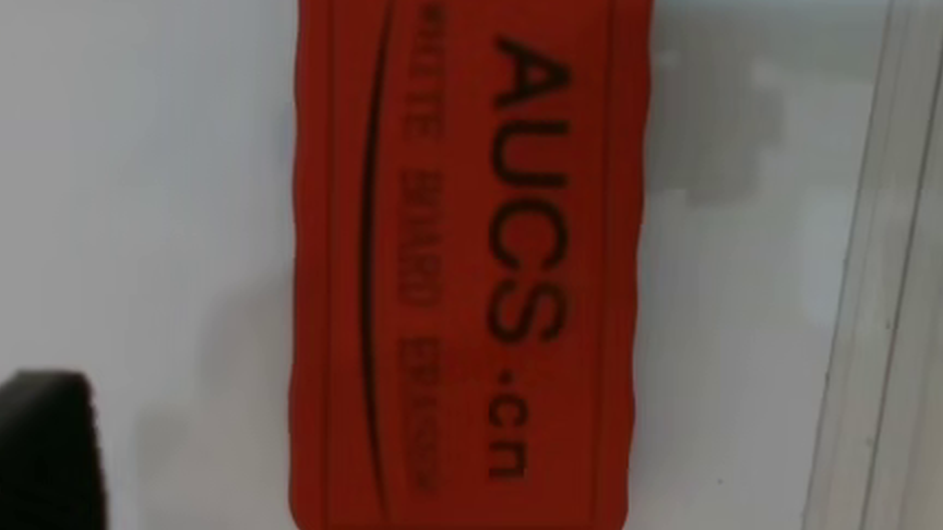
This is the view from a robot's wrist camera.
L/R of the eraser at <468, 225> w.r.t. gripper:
left
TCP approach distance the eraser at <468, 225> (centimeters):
9.6
